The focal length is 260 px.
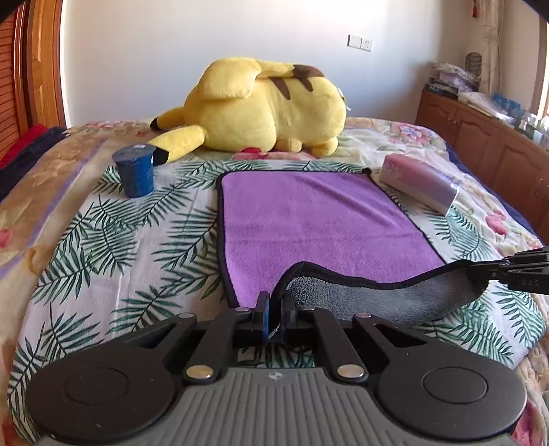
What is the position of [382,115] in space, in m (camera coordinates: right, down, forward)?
(0.751, -0.876, 1.563)

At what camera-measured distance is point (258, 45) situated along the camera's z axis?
117.4 cm

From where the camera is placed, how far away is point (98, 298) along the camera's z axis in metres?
0.199

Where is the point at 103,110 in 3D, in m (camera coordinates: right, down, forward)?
(-1.112, -0.817, 1.203)

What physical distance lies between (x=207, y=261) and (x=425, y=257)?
10.53 inches

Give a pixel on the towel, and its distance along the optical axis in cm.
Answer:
[319, 220], 32.9 cm

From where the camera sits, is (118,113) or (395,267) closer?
(395,267)

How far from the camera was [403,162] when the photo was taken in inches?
16.51

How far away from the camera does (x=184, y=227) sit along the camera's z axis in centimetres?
29.6

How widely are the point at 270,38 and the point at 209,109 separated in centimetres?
114.1

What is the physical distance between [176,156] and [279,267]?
1.069 ft

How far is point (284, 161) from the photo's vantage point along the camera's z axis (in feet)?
1.567

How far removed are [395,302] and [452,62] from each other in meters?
2.178

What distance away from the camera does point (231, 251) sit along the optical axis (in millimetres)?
264

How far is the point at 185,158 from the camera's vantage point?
46.3 cm

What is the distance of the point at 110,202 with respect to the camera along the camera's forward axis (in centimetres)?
32.0

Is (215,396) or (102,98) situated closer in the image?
(215,396)

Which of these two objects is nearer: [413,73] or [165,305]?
[165,305]
